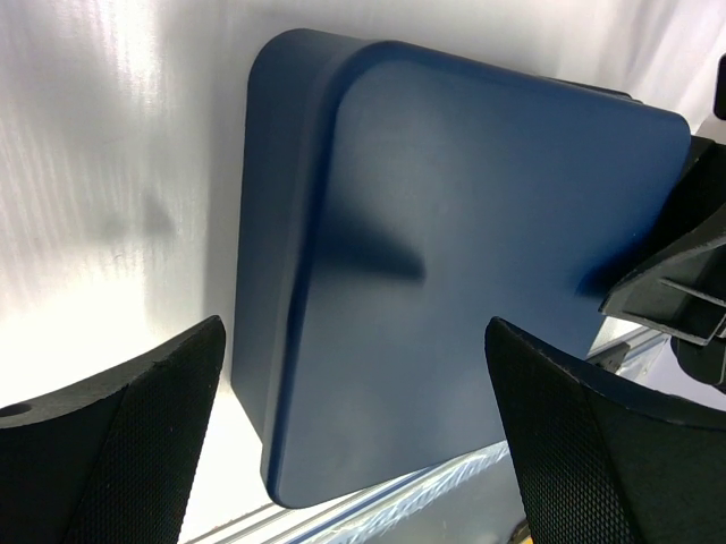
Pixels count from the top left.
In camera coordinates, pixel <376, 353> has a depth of 165 mm.
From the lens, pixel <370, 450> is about 191 mm away.
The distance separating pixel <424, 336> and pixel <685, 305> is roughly 155 mm.
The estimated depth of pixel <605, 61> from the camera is 272 mm.
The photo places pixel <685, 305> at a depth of 229 mm.
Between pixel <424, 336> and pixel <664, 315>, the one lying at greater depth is pixel <664, 315>.
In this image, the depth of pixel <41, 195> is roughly 138 mm.
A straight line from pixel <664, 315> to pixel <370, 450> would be 163 mm long.
